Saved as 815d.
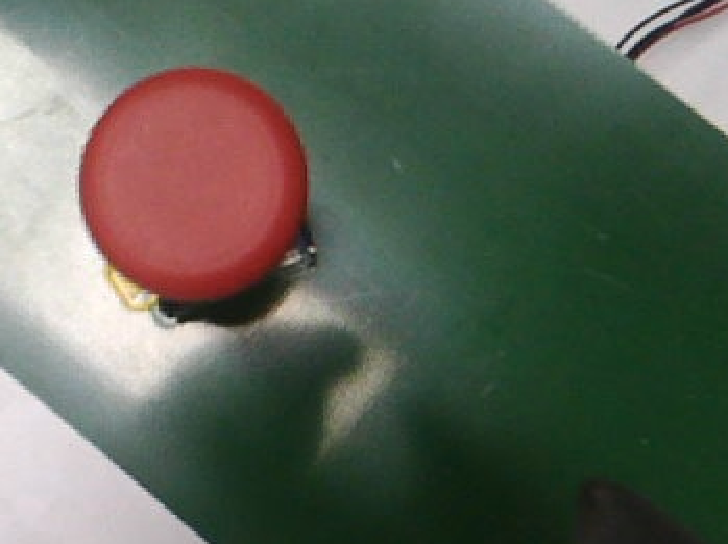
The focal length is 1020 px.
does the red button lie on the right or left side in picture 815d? Left
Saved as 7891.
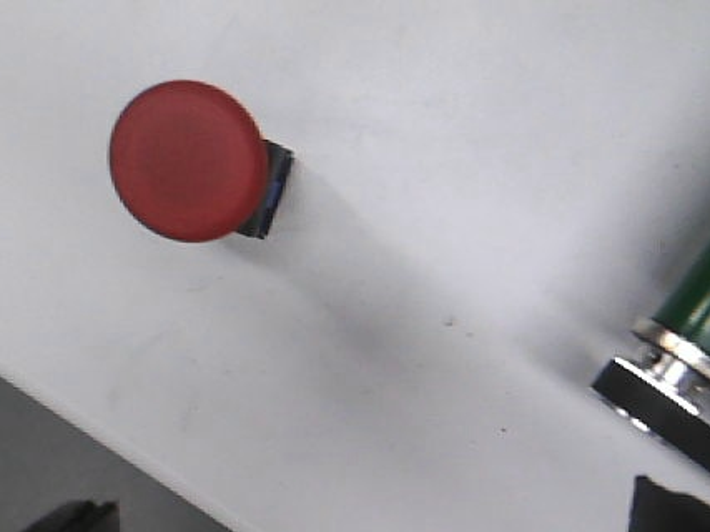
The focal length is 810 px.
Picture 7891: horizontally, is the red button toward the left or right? Left
